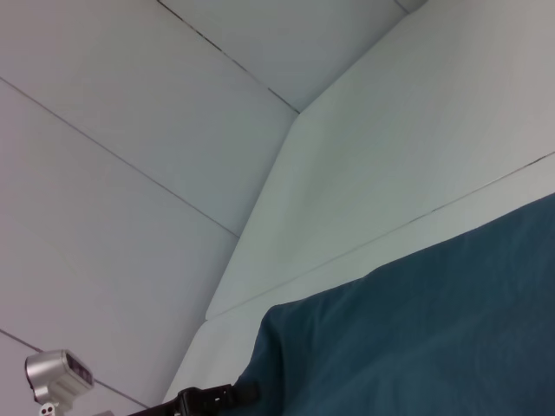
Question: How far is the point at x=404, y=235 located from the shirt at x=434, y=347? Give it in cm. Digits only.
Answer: 16.2

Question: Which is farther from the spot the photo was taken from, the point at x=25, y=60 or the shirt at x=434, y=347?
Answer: point at x=25, y=60

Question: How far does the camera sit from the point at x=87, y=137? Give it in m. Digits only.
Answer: 1.021

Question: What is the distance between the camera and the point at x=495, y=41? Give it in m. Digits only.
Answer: 0.644

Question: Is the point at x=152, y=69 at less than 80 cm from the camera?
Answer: No.

